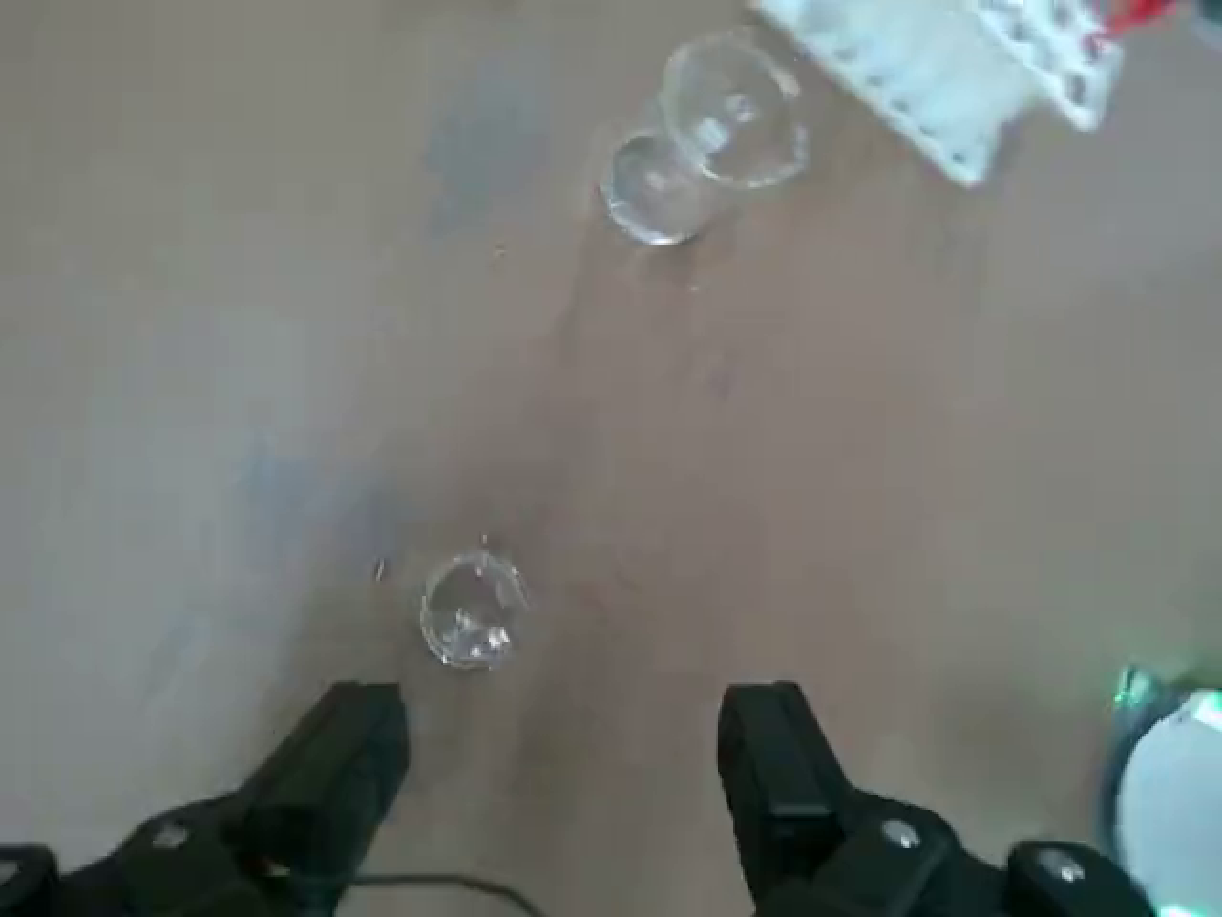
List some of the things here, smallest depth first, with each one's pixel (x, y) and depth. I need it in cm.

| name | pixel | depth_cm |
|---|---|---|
| clear plastic cup | [474, 610] | 38.6 |
| white round device | [1167, 831] | 56.9 |

